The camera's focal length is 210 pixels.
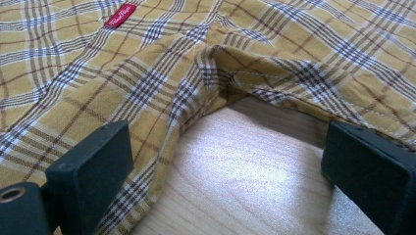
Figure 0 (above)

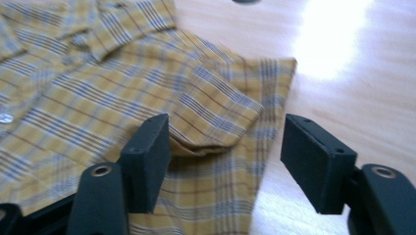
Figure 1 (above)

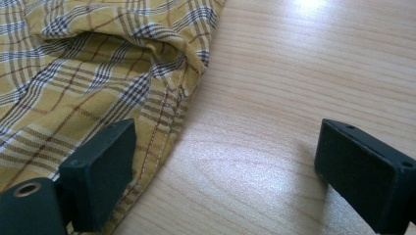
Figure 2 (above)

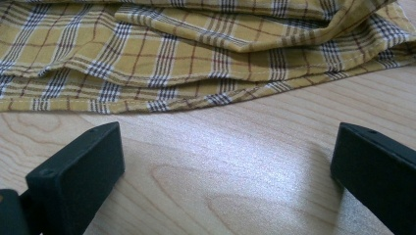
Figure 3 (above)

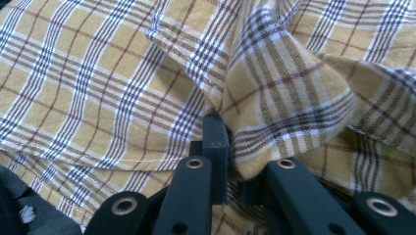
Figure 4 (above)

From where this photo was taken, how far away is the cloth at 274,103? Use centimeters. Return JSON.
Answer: {"answer_cm": 8.8}
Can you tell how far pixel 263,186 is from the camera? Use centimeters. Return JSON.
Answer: {"answer_cm": 8.5}
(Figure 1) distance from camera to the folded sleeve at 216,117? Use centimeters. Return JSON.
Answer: {"answer_cm": 19.8}
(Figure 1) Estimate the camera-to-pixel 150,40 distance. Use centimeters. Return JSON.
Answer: {"answer_cm": 25.3}
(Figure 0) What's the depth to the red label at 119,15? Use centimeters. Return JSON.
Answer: {"answer_cm": 14.0}
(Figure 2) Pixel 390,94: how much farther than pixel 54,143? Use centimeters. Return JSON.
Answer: {"answer_cm": 3.5}
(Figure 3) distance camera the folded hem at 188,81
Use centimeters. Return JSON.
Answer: {"answer_cm": 11.2}
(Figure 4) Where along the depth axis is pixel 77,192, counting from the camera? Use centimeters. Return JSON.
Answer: {"answer_cm": 15.9}
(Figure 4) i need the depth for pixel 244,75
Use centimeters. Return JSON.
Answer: {"answer_cm": 9.5}
